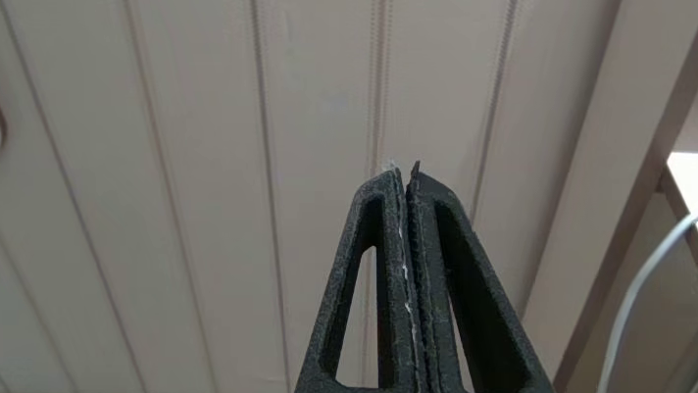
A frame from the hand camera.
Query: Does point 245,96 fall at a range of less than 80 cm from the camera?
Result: yes
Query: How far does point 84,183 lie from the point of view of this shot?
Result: 67.7 cm
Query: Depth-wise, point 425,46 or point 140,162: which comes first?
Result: point 425,46
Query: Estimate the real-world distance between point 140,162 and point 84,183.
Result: 7.5 cm
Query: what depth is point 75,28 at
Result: 55.4 cm
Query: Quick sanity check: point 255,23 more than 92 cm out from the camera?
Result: no
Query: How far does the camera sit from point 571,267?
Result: 63.4 cm
